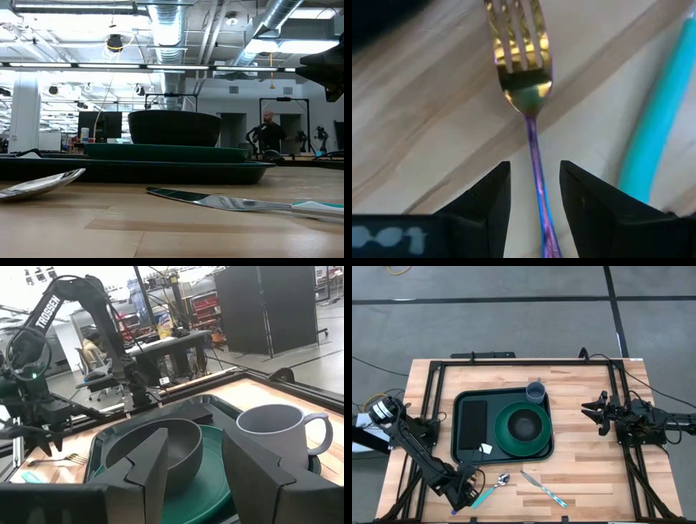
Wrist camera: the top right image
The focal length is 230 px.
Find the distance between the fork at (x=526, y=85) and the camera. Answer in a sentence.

The distance between the lens and the fork at (x=526, y=85) is 4.8 inches.

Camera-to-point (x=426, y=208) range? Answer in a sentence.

The camera's distance to point (x=426, y=208) comes out to 6.0 inches.

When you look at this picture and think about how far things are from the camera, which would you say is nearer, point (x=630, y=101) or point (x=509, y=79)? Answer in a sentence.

Of point (x=630, y=101) and point (x=509, y=79), the lower depth value goes to point (x=509, y=79).

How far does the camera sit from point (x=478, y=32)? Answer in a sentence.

Point (x=478, y=32) is at a depth of 4.9 inches.

